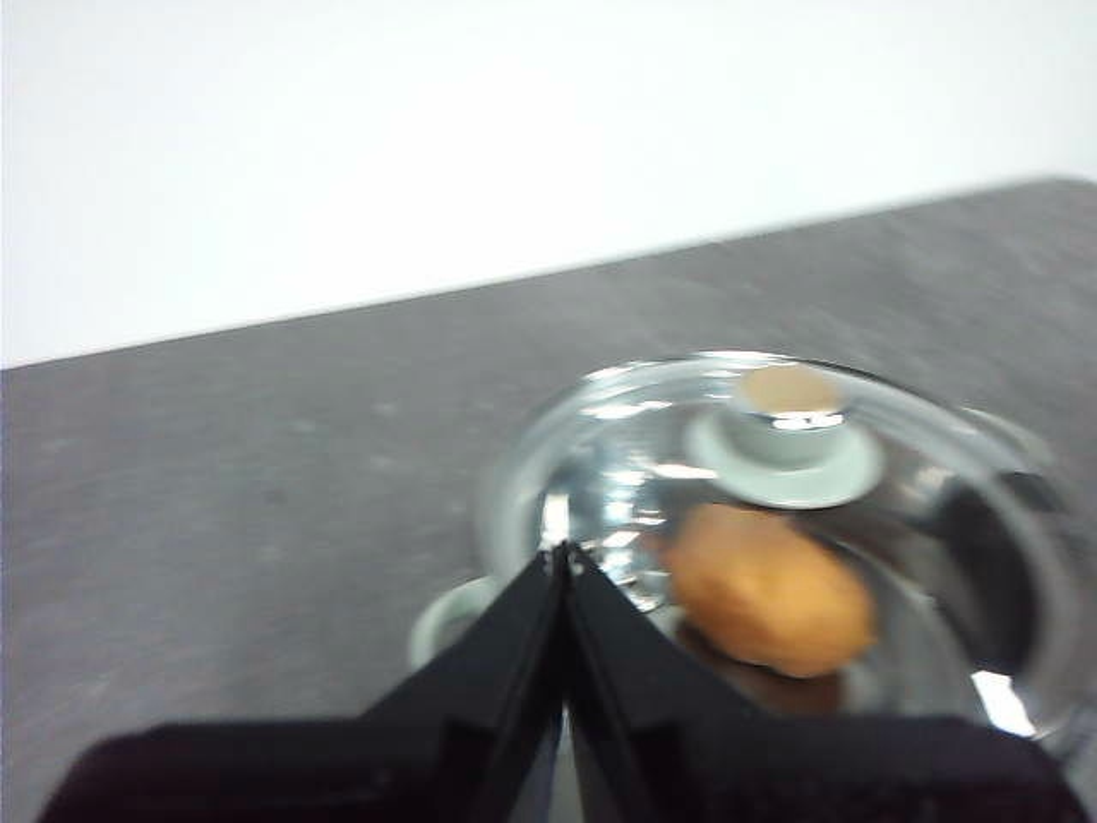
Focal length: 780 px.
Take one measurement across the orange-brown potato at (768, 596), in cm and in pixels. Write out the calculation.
Real size ≈ 6.5 cm
Edge pixels: (728, 655), (808, 538)
Size in pixels = sqrt((808 - 728)^2 + (655 - 538)^2) = 142 px
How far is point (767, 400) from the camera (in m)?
0.283
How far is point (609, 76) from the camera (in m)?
0.728
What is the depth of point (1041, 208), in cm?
89.3
